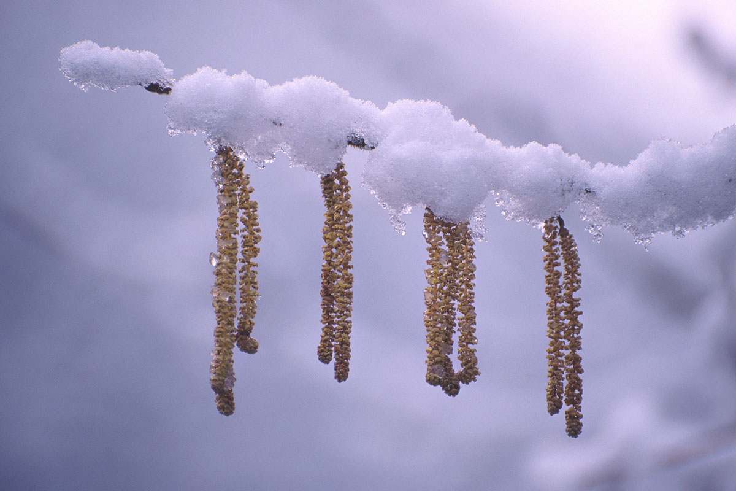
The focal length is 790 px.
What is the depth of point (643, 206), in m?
0.236
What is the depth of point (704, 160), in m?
0.234
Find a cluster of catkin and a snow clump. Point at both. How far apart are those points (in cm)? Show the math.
Cluster of catkin: pixel (232, 273), depth ≈ 20.9 cm
Snow clump: pixel (111, 66), depth ≈ 21.5 cm
Gap in the image plane ≈ 6.5 cm
Depth gap = 21.5 − 20.9 = 0.6 cm
Total distance = √(gap in the image plane² + depth gap²) = √(6.5² + 0.6²) = 6.5 cm
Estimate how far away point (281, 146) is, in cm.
22.9
